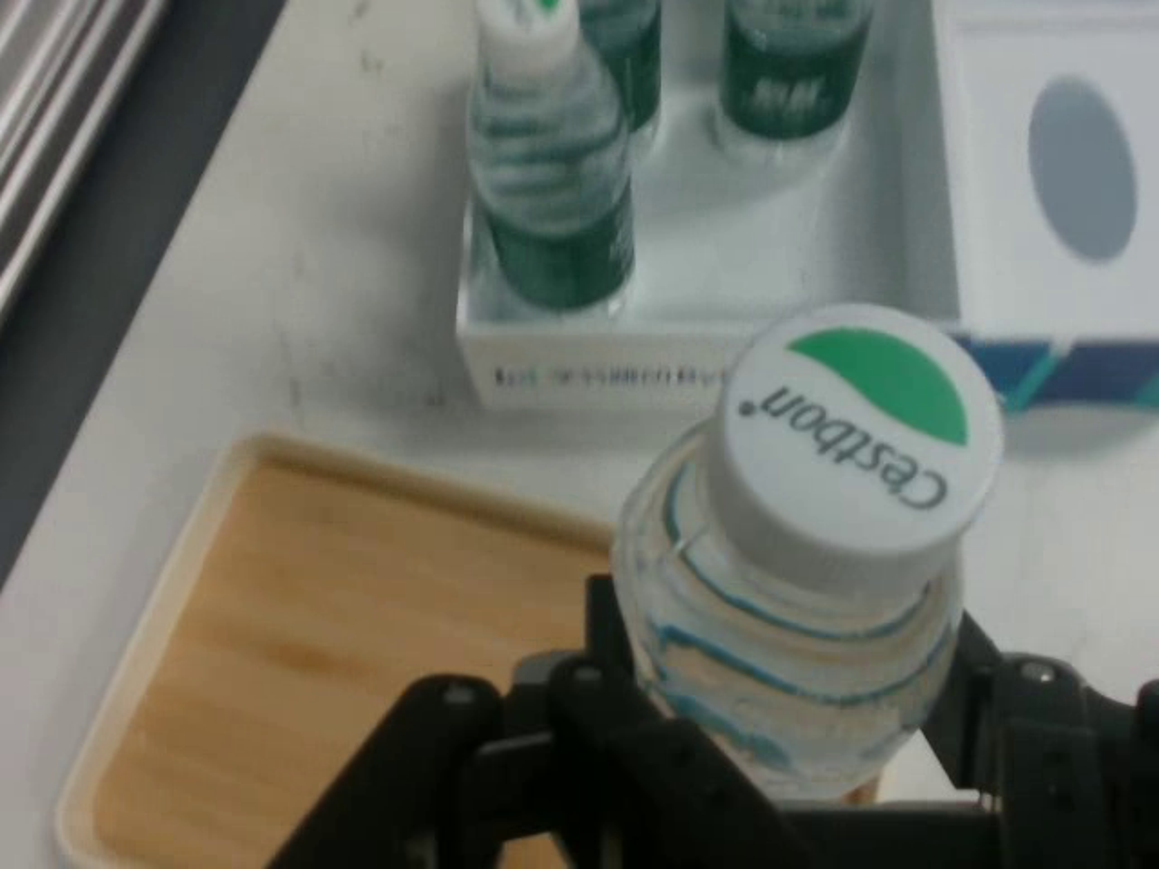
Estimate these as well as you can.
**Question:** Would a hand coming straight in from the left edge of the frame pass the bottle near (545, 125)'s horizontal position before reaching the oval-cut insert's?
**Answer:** yes

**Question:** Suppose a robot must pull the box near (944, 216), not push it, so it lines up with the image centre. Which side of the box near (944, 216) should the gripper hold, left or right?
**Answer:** left

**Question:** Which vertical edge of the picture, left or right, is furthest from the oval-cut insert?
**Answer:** left

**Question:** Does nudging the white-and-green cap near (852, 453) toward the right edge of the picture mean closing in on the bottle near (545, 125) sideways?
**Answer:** no

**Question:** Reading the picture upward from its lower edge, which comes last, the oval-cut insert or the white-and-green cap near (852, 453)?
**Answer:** the oval-cut insert

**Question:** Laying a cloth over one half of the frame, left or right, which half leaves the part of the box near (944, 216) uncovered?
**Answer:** left

